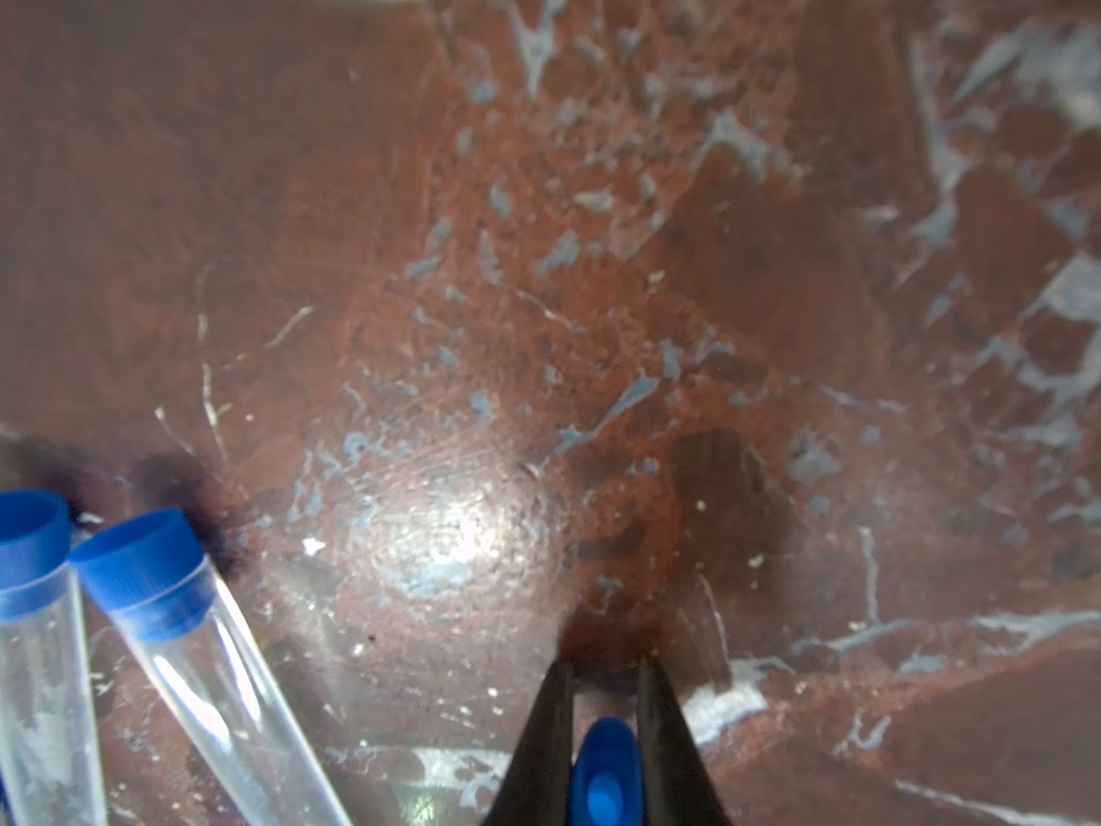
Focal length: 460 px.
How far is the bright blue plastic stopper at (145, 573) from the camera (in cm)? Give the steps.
Real size ≈ 2.2 cm
Edges: (120, 524), (178, 637)
Size in the image = √((178 − 120)² + (637 − 524)²) = 127 px
Depth = focal length × real size / size in the image = 460 × 2.2 / 127 = 8.0 cm
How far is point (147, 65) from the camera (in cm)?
6.3
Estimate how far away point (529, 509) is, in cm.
8.3
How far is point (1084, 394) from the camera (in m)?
0.068
